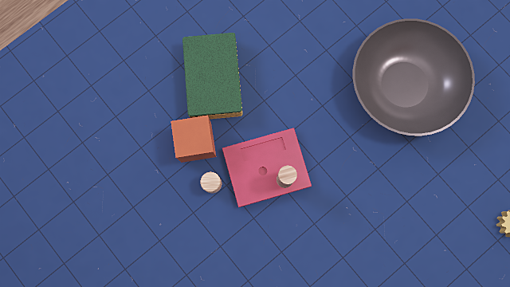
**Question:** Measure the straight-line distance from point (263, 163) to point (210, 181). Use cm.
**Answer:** 7.6

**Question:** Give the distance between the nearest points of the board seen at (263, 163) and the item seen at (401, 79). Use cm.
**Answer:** 9.5

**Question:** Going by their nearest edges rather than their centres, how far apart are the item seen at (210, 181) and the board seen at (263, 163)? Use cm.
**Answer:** 1.3

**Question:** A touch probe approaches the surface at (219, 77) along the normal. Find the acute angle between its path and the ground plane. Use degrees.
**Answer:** 90

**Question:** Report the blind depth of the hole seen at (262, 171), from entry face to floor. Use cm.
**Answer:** 0.6

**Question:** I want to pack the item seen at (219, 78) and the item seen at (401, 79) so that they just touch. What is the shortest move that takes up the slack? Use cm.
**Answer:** 15.1

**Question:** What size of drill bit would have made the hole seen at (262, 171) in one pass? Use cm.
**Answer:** 1.2

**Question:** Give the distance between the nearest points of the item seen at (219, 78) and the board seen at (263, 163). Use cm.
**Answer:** 3.8

